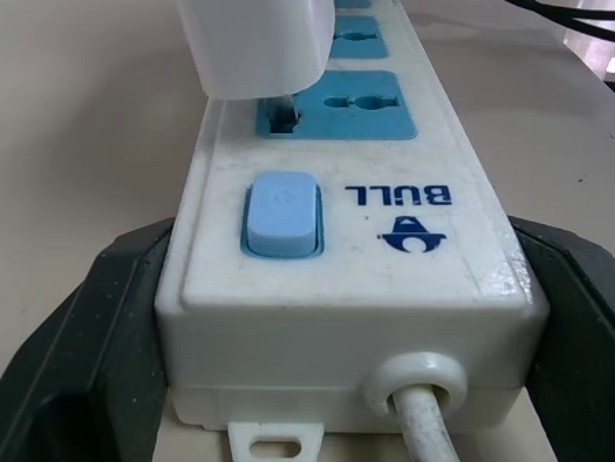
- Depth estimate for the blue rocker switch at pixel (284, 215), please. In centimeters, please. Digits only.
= 8.3
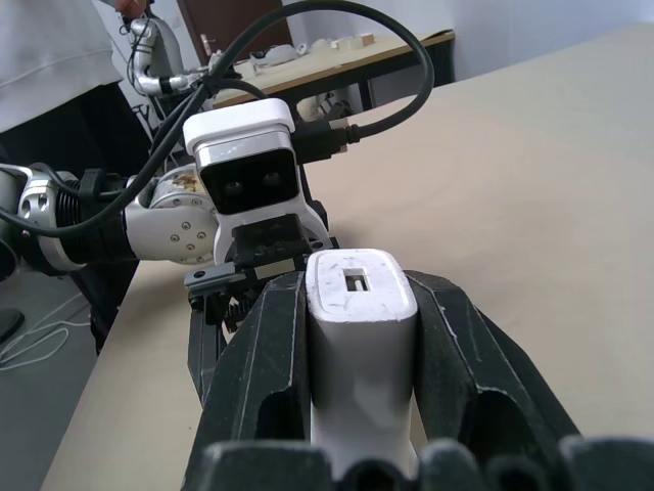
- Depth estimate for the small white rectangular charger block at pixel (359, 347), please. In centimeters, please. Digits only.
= 7.5
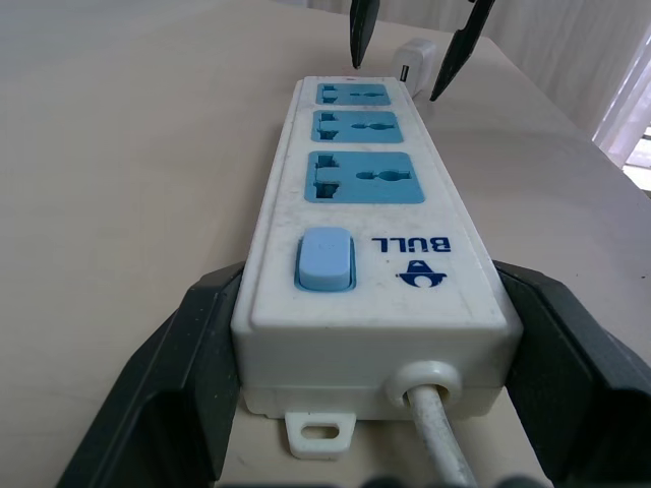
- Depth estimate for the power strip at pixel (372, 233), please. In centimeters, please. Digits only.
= 9.7
